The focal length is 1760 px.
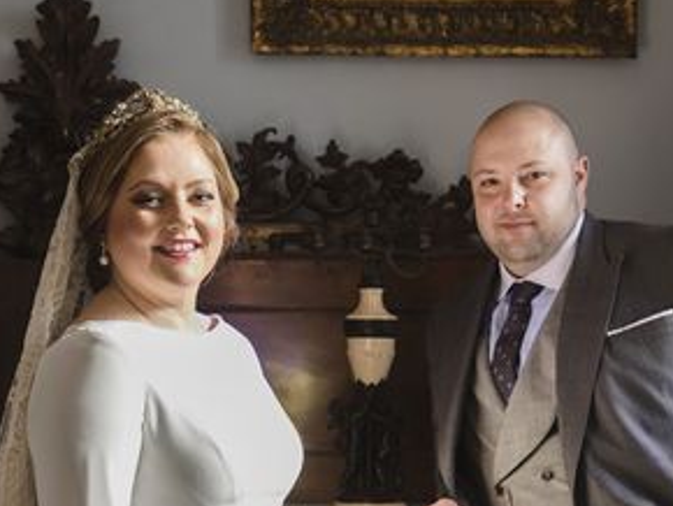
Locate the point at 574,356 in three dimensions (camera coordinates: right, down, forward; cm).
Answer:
(34, 15, 256)

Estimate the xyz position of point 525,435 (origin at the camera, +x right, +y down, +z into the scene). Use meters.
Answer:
(0.28, 0.27, 2.61)

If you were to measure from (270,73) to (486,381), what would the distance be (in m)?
1.35

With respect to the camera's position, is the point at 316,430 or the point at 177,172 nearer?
the point at 177,172

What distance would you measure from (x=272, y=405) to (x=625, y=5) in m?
1.77

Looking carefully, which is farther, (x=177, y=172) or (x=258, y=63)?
(x=258, y=63)

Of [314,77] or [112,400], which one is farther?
[314,77]

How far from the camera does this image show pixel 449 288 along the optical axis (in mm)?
3776

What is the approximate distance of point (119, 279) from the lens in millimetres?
2321

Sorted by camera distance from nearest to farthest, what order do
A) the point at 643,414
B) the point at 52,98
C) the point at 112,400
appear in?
1. the point at 112,400
2. the point at 643,414
3. the point at 52,98

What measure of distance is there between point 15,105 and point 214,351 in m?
1.68

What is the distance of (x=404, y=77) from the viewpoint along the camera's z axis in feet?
12.7

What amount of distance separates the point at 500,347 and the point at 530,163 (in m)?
0.28

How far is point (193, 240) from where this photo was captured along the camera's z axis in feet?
7.53

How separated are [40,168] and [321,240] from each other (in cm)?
63

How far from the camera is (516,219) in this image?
8.67 ft

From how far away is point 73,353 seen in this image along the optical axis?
2138 mm

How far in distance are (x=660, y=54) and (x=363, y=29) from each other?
0.65 metres

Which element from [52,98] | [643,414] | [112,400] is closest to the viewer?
[112,400]

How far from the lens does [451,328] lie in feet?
9.10

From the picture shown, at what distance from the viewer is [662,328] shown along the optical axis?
255 centimetres

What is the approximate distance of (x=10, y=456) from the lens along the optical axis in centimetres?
226

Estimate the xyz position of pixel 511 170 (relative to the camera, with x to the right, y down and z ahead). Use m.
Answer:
(0.26, -0.12, 2.63)
